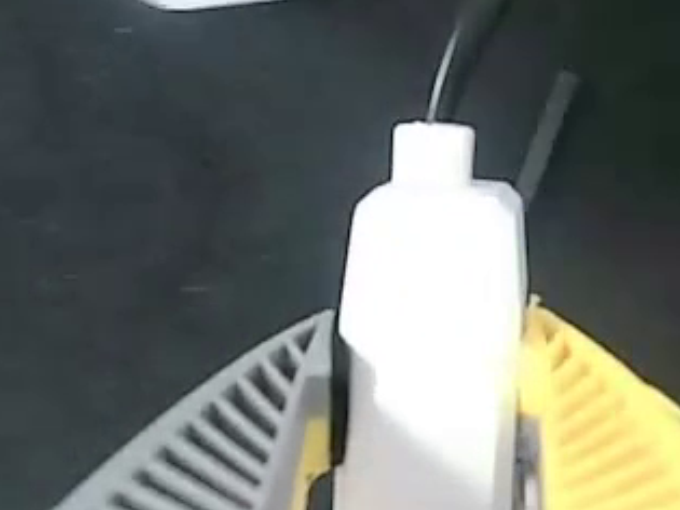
Question: Next: depth of the point at column 115, row 124 minus depth of the point at column 456, row 212. Tell me briefly.
Answer: Around 9.6 centimetres, I think.

Question: Tell me the distance from the viewpoint to the white block at pixel column 432, row 422. Tell me briefly.
Answer: 12.6 centimetres or so.

Question: Of the point at column 156, row 452 and the point at column 607, row 171, which has the smaller depth? Tell me briefly.
Answer: The point at column 156, row 452, I think.

Question: Compute the depth of the point at column 592, row 217 in camera coordinates. Tell me briefly.
Answer: The camera is 19.9 centimetres from the point at column 592, row 217.

